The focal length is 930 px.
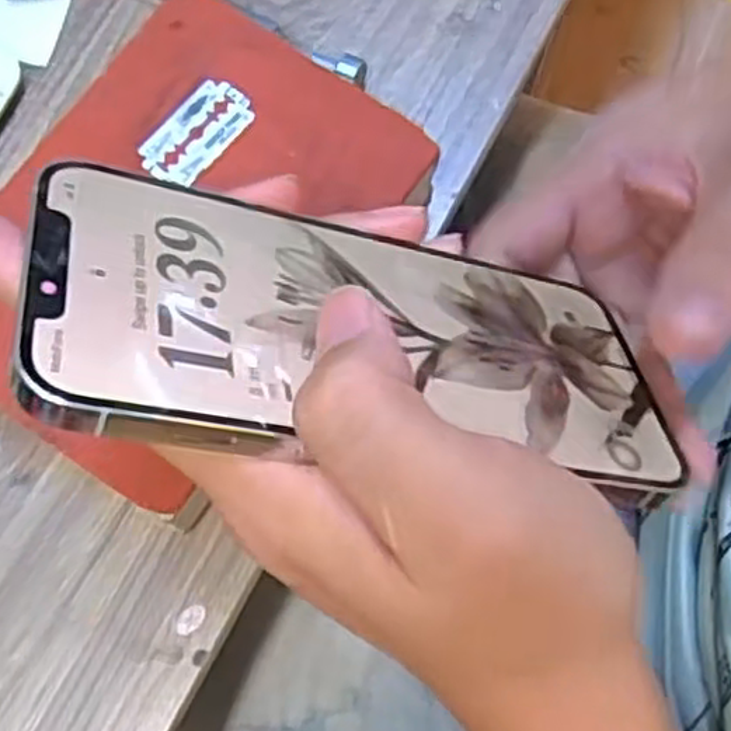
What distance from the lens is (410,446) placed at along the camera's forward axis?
0.171 metres

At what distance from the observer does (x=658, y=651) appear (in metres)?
0.402

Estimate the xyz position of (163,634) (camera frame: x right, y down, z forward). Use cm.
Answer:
(-6.9, 9.3, 31.8)

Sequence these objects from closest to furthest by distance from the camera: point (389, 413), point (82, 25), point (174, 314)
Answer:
point (389, 413)
point (174, 314)
point (82, 25)

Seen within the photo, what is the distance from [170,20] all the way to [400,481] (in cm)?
23.5

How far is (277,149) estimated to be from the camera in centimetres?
32.9

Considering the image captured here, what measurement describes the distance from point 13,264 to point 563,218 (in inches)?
5.91

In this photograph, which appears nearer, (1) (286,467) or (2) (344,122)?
(1) (286,467)

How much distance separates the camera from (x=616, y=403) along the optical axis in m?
0.238

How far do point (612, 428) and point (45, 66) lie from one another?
0.274m

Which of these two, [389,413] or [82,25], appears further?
[82,25]

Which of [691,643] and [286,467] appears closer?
[286,467]

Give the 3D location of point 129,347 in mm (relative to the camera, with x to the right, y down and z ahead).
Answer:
(-46, -4, 184)

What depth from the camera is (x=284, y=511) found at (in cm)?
18.7

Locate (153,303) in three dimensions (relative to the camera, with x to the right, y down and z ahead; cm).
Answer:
(-4.4, -1.3, 19.5)

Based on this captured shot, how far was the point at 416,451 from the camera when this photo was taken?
171mm

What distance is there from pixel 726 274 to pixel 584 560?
0.082 meters

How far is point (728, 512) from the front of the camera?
37.5cm

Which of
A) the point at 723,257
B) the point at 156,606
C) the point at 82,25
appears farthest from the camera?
the point at 82,25

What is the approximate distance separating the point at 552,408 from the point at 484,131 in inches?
7.19

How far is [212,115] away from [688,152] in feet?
0.533

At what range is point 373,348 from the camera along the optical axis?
18.1cm

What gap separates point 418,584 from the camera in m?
0.177
